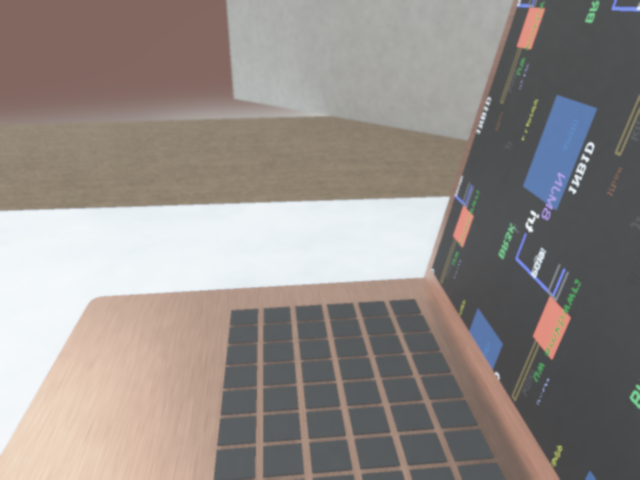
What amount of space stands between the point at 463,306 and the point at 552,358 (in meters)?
0.09

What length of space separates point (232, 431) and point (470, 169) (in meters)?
0.20

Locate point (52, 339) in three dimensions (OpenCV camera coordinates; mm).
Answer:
(-158, 59, 337)

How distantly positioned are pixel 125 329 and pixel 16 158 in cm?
341.6

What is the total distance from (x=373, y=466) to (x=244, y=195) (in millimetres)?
2410

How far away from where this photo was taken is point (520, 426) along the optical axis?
9.35 inches

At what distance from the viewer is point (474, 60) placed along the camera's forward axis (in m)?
3.30

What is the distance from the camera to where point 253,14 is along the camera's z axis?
4574 mm

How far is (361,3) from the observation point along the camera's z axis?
3.77 metres

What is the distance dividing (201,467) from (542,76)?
0.23 metres

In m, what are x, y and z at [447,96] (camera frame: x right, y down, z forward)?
(0.783, -0.881, 3.500)

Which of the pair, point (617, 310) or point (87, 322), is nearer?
point (617, 310)

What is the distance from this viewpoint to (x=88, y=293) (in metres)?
0.39

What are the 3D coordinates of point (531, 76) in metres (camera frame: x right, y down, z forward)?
(0.103, -0.080, 0.278)

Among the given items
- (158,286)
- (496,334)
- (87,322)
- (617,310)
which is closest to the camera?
(617,310)

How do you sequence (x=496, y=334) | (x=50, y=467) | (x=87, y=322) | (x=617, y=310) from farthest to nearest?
(x=87, y=322) → (x=496, y=334) → (x=50, y=467) → (x=617, y=310)

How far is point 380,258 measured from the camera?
43.3cm

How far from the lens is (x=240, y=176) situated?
2.87m

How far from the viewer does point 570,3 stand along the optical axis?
25.5 centimetres

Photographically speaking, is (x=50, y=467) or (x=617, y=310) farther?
(x=50, y=467)

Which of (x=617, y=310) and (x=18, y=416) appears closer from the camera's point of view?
(x=617, y=310)

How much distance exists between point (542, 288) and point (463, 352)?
72mm

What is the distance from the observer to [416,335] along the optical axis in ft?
1.01
